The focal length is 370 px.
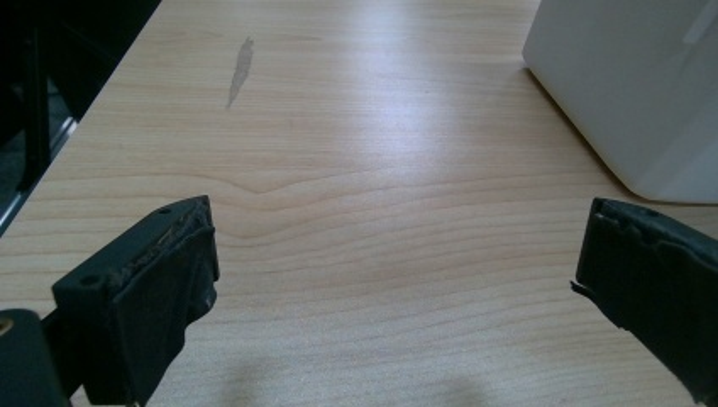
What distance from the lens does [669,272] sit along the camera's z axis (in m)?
0.068

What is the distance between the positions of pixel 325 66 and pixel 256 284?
168 mm

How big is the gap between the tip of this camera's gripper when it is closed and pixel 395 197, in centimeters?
5.6

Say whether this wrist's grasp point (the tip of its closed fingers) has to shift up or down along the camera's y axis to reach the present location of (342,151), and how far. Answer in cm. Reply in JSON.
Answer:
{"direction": "up", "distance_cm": 3.2}

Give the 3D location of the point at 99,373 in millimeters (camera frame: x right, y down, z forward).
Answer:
(-41, 27, 57)

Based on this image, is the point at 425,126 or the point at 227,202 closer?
the point at 227,202

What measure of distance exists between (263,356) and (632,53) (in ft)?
0.711

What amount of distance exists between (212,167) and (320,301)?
0.084m

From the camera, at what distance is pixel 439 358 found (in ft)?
0.388

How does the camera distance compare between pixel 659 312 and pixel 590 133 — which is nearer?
pixel 659 312

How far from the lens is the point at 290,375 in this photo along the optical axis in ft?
0.360

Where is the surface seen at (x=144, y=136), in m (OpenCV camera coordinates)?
(-0.104, -0.032, 0.178)

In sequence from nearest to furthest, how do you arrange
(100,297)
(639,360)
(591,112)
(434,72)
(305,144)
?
(100,297) < (639,360) < (305,144) < (591,112) < (434,72)

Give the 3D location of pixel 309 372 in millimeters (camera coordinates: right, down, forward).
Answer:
(-15, 51, 111)

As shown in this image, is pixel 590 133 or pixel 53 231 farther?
pixel 590 133

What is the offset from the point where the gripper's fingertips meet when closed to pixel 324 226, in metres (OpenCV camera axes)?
(-0.024, 0.003, 0.039)

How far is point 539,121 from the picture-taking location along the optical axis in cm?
22.7

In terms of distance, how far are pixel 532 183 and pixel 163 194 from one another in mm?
173

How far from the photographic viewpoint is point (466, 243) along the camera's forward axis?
0.501ft

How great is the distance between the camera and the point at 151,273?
0.205 feet

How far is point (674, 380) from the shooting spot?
122mm

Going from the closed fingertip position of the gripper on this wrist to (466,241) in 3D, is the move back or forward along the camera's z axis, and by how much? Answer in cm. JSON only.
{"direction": "forward", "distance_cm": 4.1}

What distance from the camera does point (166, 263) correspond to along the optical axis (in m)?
0.067

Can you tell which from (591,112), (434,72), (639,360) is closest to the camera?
(639,360)

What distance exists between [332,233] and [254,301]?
41mm

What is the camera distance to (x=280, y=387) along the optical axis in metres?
0.107

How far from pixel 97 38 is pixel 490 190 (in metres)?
1.288
